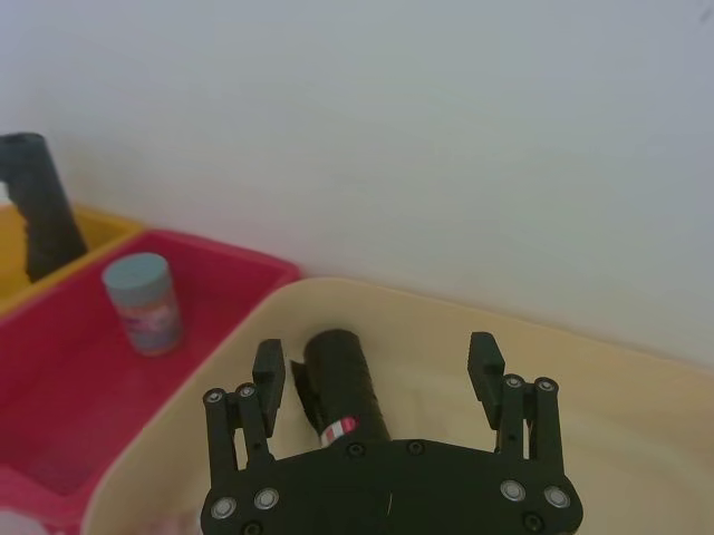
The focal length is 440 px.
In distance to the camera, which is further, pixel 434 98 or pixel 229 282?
pixel 229 282

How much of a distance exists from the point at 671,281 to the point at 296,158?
0.275m

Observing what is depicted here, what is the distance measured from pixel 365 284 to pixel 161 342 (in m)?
0.185

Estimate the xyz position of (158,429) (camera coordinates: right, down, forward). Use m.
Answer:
(-0.111, 0.092, 0.247)

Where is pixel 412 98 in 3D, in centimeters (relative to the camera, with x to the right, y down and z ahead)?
(3.7, -11.0, 28.4)

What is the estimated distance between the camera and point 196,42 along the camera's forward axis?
321mm

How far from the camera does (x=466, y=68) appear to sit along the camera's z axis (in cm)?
26.2

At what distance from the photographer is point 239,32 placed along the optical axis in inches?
11.98

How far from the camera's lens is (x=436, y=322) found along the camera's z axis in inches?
13.41

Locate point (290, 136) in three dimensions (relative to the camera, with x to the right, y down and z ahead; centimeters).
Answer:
(-4.9, -10.0, 33.4)

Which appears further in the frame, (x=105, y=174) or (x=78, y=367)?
(x=105, y=174)

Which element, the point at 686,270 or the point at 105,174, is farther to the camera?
the point at 105,174

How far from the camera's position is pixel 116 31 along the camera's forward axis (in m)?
0.342

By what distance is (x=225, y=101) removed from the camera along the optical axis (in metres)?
0.339

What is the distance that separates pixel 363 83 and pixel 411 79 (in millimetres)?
33

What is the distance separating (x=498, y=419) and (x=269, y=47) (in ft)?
0.914

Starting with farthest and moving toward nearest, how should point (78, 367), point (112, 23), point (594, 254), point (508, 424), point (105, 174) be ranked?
point (105, 174)
point (78, 367)
point (112, 23)
point (594, 254)
point (508, 424)

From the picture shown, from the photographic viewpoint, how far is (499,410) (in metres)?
0.143

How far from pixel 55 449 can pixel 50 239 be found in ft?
0.658

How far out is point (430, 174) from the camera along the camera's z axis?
0.307m

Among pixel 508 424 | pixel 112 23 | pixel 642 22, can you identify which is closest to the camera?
pixel 508 424

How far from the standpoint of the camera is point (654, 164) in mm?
252

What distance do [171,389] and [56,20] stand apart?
0.317 metres
